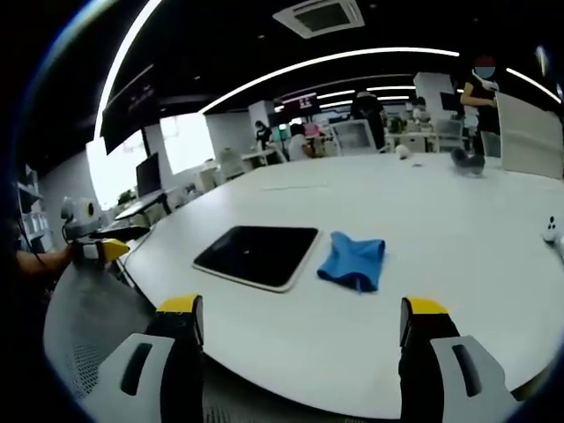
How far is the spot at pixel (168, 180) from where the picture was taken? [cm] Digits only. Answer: 424.1
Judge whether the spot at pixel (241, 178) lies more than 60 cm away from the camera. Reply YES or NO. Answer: YES
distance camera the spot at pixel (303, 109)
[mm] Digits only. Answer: 2750
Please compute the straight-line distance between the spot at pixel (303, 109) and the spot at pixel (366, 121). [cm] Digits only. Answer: 148.2
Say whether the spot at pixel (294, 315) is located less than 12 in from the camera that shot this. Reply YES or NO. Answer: YES
